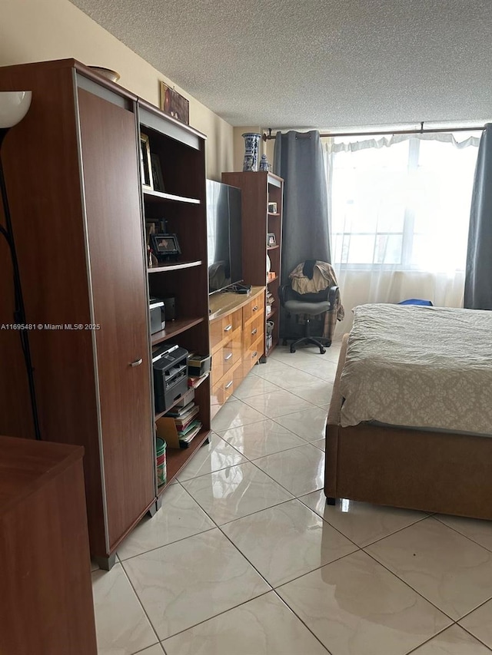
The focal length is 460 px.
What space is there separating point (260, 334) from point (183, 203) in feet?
6.42

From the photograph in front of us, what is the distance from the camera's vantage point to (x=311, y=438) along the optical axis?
2938mm

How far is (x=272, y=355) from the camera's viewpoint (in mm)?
4824

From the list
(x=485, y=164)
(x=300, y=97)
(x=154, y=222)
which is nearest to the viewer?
(x=154, y=222)

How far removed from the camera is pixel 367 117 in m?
4.39

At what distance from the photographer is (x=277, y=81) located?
3.29m

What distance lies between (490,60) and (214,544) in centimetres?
325

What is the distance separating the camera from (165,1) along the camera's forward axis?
83.4 inches

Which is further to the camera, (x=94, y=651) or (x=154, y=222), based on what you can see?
(x=154, y=222)

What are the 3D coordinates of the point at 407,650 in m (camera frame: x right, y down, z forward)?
(0.52, 1.03, 1.46)

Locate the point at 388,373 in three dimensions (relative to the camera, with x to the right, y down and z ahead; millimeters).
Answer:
(650, 210, 2084)

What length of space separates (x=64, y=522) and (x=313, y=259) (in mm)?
4378

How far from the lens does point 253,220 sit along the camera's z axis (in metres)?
4.28

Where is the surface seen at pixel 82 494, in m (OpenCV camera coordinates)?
(-0.42, 0.43, 1.18)

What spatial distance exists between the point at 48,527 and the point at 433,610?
1.36 m

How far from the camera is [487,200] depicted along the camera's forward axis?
4.63 meters

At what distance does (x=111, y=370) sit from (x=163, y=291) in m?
1.01

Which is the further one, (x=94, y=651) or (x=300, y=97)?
(x=300, y=97)

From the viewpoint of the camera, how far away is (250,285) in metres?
4.33

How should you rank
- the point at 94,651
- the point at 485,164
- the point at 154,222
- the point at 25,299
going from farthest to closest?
the point at 485,164 → the point at 154,222 → the point at 25,299 → the point at 94,651

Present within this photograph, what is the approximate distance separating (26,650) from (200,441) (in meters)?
1.74

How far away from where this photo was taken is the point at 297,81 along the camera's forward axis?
3.27 metres

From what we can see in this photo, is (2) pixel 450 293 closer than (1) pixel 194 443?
No
